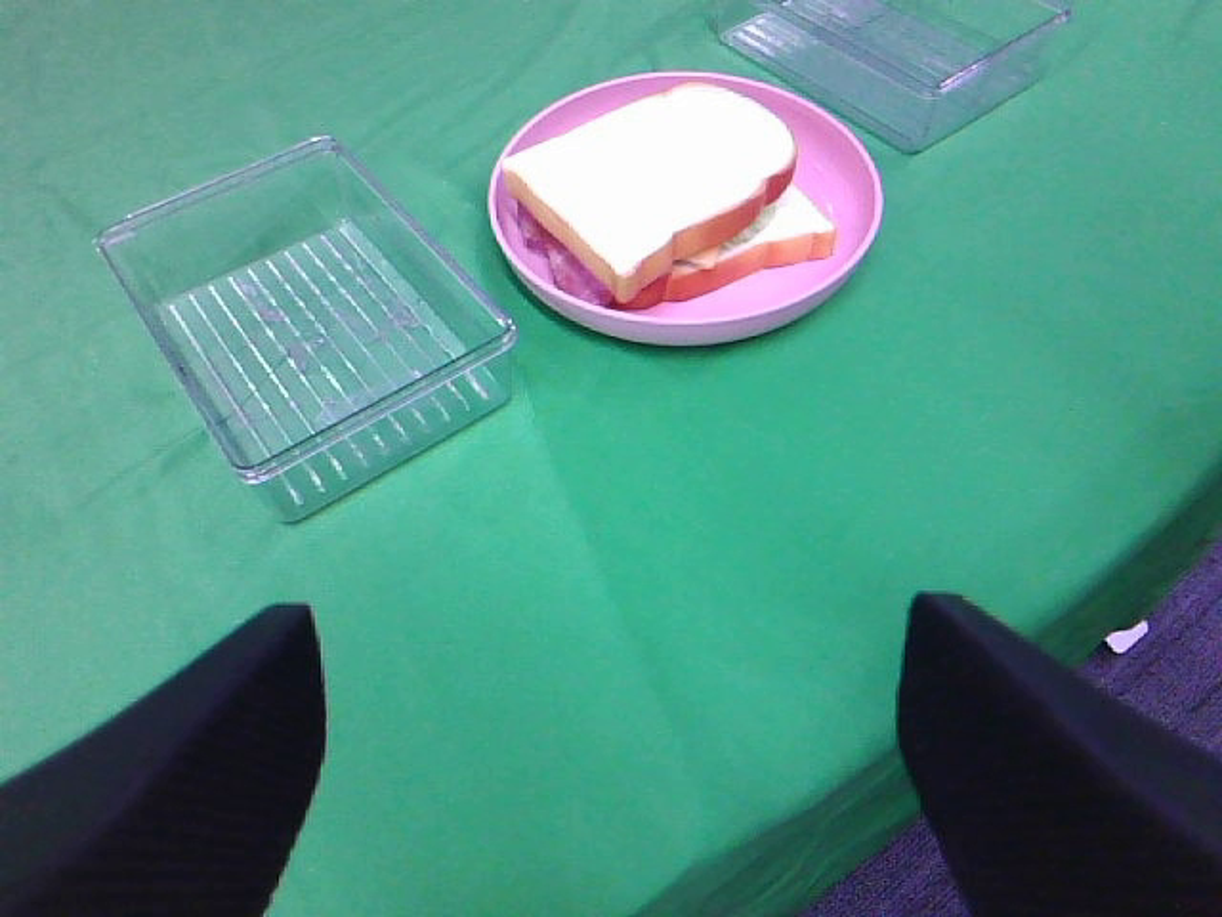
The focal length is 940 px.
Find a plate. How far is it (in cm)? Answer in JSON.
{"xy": [837, 176], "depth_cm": 53.2}
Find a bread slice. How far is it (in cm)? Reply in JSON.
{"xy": [659, 180], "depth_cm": 49.6}
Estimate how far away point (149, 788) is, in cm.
7.8
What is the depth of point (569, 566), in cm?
40.4
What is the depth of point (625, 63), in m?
0.642
